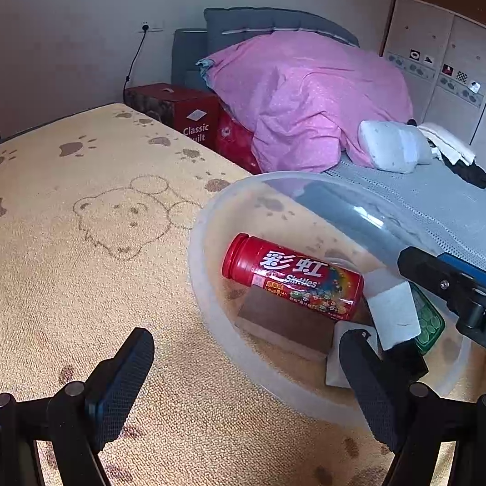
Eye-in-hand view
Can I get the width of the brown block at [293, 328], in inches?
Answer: approx. 1 inch
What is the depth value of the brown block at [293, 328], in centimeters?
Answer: approx. 16 centimeters
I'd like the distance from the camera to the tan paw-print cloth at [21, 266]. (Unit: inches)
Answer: approx. 7 inches
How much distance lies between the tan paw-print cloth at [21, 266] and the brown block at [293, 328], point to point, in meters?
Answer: approx. 0.21 meters
